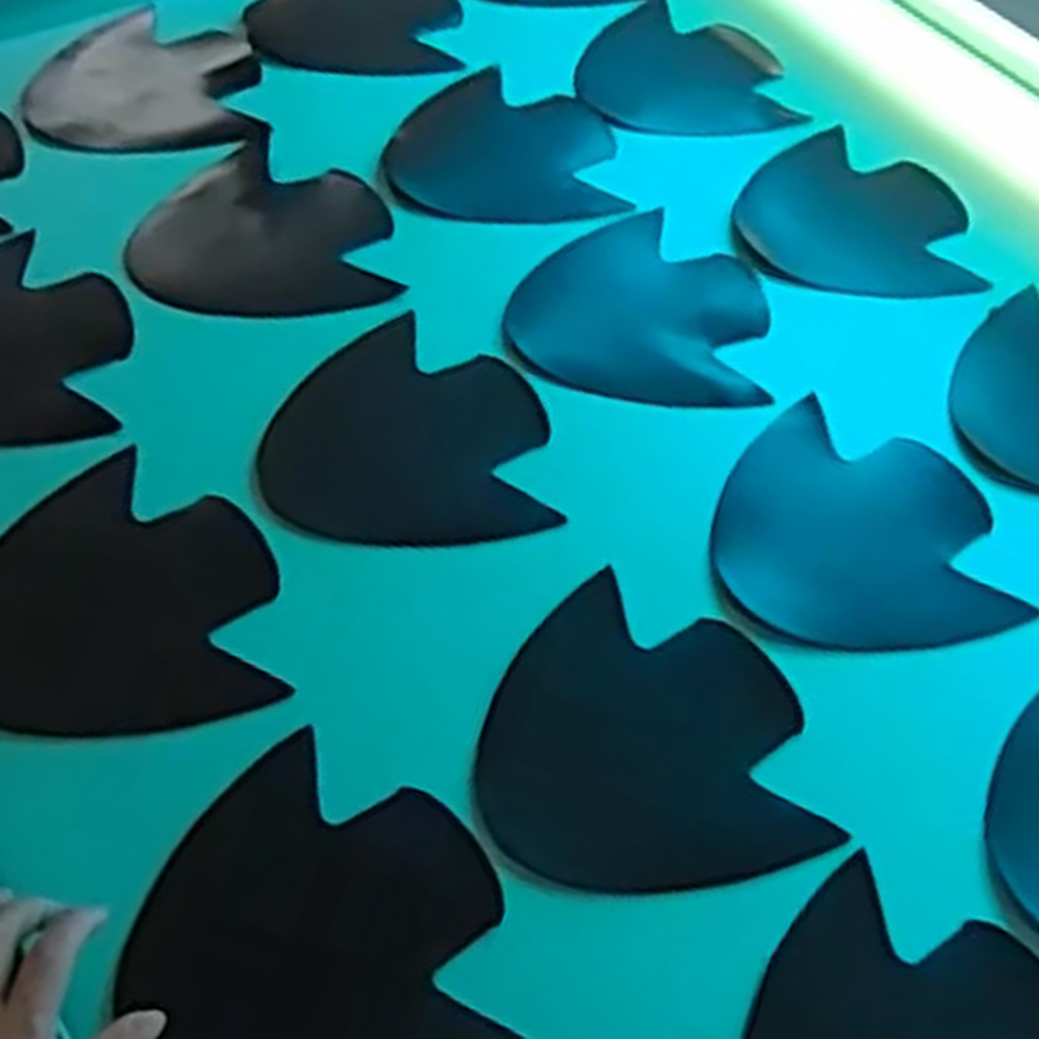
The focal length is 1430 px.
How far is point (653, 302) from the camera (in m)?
1.00
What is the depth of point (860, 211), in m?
1.09
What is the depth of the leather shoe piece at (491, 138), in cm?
112.0
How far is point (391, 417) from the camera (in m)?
0.91
